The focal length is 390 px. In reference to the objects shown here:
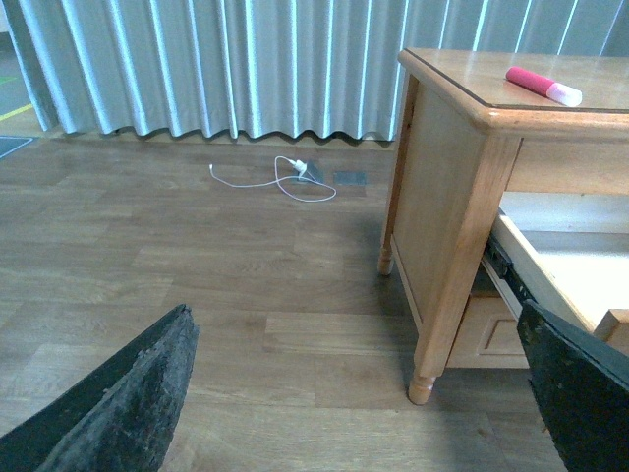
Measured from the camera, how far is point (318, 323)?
2.741ft

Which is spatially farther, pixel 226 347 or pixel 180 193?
pixel 180 193

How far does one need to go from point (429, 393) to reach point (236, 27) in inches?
53.64

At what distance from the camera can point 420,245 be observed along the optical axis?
0.654m

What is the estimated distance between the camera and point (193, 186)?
1349mm

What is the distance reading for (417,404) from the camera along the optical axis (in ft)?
2.207

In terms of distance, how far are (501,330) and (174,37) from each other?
4.847ft

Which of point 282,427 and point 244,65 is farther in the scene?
point 244,65

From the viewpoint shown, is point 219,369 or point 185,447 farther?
point 219,369

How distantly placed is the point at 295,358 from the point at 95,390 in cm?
71.3

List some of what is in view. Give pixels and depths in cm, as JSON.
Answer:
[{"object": "nightstand leg", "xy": [424, 379], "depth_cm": 63.0}]

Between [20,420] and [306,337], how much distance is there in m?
0.497

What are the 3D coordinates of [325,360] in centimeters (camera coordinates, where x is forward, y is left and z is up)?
(75.1, -2.2, -22.7)

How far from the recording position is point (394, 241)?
0.870 metres

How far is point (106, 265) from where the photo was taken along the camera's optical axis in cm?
96.4

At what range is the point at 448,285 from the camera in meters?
0.505

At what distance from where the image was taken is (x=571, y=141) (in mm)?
389

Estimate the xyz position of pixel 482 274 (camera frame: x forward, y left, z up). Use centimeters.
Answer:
(49.7, -21.4, -4.2)
